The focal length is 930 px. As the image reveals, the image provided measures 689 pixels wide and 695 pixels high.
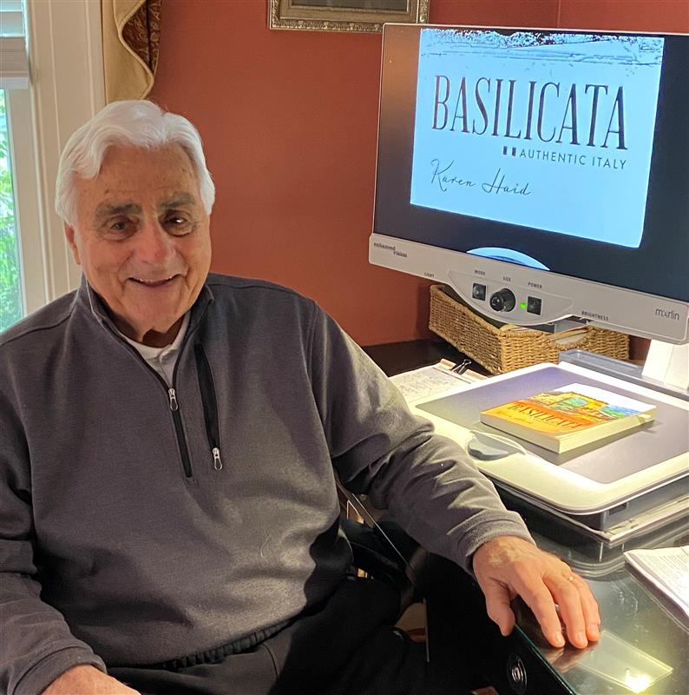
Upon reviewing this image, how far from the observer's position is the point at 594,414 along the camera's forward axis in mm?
1500

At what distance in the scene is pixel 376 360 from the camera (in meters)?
2.25

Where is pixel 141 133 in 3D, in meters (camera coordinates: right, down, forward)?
(-0.29, -0.31, 1.34)

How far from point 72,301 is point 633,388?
0.96 meters

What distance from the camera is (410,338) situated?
100.0 inches

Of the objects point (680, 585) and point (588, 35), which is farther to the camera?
point (588, 35)

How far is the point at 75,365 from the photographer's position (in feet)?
4.32

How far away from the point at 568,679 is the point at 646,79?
0.86 metres

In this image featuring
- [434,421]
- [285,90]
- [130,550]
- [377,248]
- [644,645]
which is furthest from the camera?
[285,90]

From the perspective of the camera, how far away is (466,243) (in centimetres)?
169

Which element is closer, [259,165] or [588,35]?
[588,35]

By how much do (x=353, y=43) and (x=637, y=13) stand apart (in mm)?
659

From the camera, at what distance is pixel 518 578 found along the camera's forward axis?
1174mm

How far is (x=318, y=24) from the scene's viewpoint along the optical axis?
7.15 feet

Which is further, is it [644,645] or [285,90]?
[285,90]

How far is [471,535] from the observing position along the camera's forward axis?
1.27 meters

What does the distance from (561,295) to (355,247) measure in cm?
95

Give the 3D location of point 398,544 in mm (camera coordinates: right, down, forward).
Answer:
(85, 308, 1453)

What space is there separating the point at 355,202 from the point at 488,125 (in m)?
0.80

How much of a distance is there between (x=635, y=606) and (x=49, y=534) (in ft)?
2.52

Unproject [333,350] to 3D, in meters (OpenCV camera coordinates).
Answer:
(-0.02, 0.00, 1.46)

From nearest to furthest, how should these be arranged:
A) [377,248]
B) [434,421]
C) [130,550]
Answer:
[130,550] → [434,421] → [377,248]

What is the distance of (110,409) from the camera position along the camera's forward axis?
1302 millimetres
